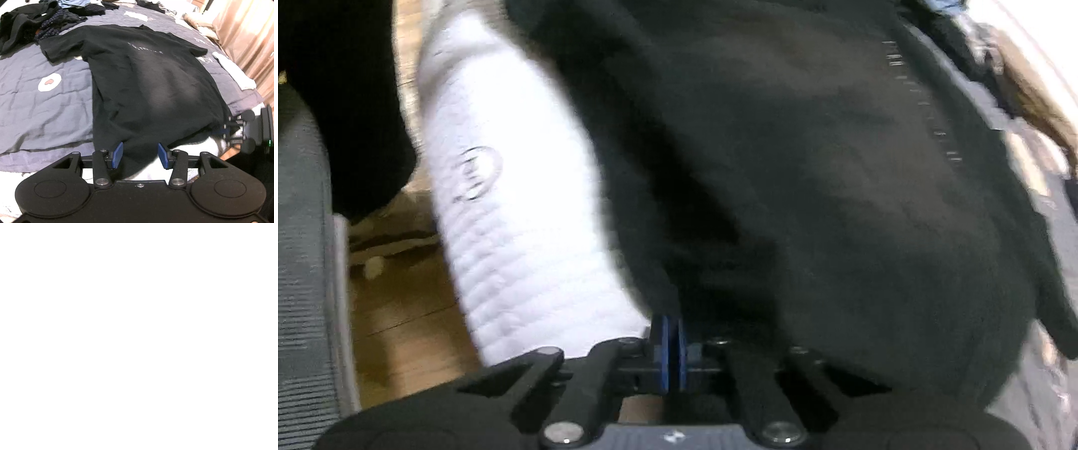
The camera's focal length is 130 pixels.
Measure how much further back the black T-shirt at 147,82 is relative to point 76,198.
About 11.4 in.
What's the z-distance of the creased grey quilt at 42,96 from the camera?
About 9.9 in.
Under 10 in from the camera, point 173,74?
No.
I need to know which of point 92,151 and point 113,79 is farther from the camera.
Point 113,79.
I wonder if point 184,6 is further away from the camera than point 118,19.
Yes.
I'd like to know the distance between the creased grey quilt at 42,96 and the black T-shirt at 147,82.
About 10.8 in.
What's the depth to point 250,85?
About 22.9 in.
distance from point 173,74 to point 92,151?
About 12.9 in.
